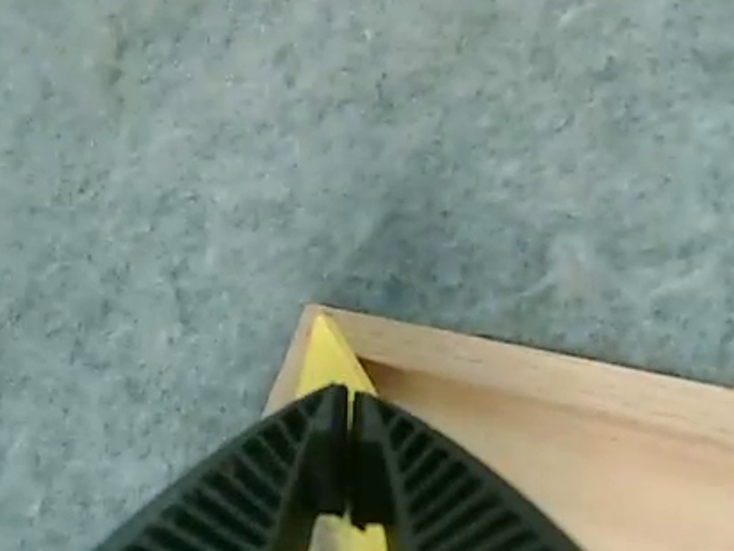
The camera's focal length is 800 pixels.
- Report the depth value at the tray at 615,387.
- 149 mm
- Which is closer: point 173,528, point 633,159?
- Point 173,528
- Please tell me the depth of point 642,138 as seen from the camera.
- 177 mm
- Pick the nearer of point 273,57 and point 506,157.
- Point 506,157
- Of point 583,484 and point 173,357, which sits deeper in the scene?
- Point 173,357
